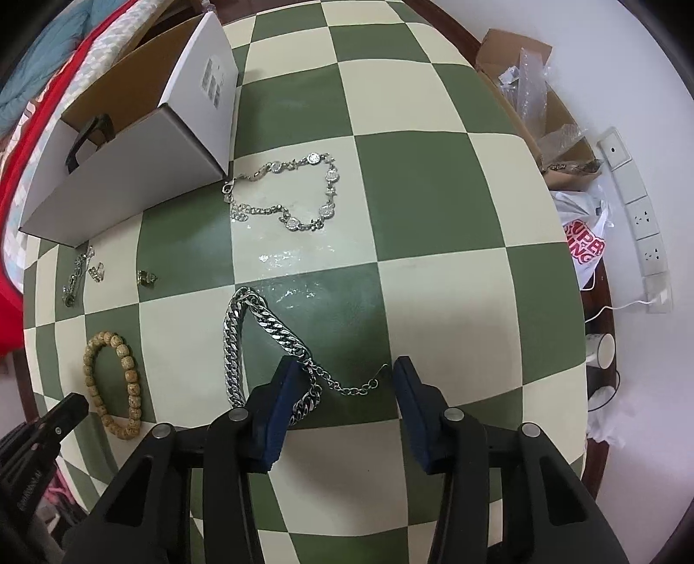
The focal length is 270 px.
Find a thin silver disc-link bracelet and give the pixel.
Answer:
(299, 191)

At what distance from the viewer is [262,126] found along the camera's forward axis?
0.468 ft

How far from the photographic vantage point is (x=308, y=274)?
0.133 meters

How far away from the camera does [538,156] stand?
386 millimetres

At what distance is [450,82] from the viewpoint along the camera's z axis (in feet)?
0.468

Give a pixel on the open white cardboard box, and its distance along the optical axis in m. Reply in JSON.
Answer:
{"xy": [129, 173], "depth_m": 0.100}

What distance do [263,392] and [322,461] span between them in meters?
0.069

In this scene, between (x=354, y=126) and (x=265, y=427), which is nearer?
(x=265, y=427)

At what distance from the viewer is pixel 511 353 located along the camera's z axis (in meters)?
0.125

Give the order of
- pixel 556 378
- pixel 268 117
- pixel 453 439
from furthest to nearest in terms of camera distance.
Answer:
pixel 268 117
pixel 556 378
pixel 453 439

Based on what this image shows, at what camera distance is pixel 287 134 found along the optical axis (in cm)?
14.1

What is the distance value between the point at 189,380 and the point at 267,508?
9.3 centimetres

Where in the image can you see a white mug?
(600, 349)

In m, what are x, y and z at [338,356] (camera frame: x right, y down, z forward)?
(-0.004, 0.030, 0.128)

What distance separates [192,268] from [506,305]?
17.7cm

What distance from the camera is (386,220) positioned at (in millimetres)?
134

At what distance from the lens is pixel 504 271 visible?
129 millimetres

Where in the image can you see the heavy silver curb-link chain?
[269, 326]

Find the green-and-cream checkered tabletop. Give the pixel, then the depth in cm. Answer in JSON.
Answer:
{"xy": [416, 173], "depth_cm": 13.6}

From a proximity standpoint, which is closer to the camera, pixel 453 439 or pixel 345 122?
pixel 453 439

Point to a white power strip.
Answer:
[638,216]

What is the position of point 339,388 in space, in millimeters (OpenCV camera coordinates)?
(-3, 46, 127)

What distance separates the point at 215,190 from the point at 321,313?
99 mm
